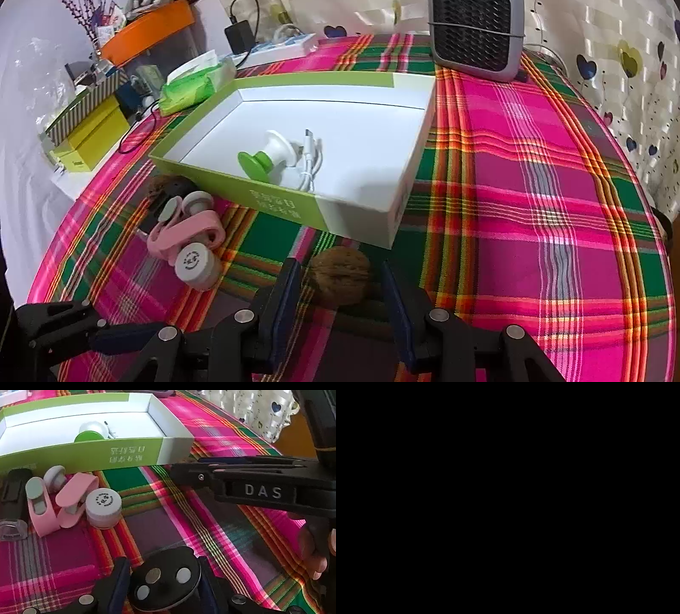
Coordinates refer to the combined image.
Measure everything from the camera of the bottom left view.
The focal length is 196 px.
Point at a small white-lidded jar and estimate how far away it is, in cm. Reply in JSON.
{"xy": [103, 508], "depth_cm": 13.3}
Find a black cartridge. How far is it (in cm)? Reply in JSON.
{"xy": [12, 505], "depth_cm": 11.5}
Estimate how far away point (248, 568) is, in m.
0.145
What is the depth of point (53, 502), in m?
0.143
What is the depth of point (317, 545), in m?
0.112
